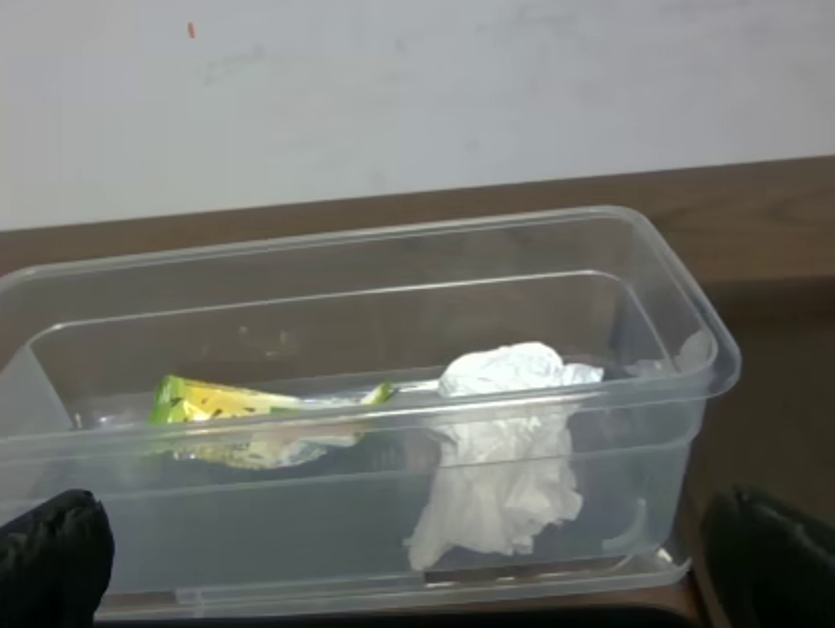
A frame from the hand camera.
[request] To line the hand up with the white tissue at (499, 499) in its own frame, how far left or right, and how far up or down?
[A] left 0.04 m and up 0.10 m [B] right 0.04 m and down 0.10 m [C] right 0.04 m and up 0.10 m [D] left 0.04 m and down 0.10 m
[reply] B
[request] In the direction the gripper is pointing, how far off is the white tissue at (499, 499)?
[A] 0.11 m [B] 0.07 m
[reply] A
